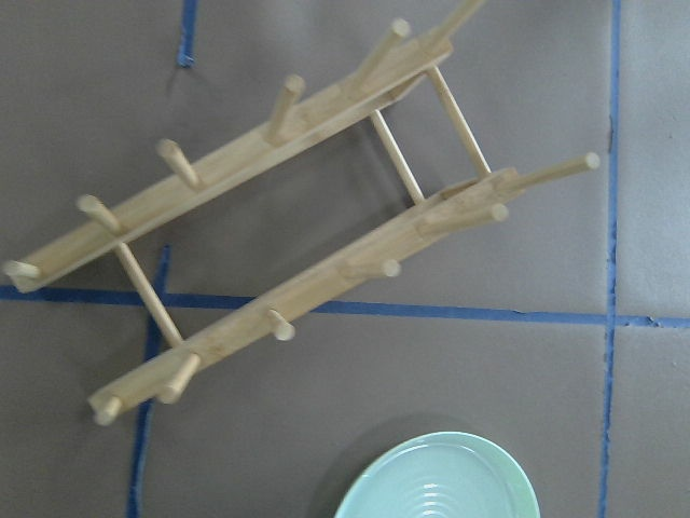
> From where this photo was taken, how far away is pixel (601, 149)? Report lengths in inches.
18.8 inches, roughly.
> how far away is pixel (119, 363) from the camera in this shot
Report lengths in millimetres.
The depth is 350 millimetres.
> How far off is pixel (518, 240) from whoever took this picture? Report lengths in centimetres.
44.5 centimetres from the camera.
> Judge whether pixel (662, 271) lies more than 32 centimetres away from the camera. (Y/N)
Y
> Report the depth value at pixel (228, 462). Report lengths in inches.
14.4 inches or so.
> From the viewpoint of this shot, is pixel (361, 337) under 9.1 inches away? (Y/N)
N
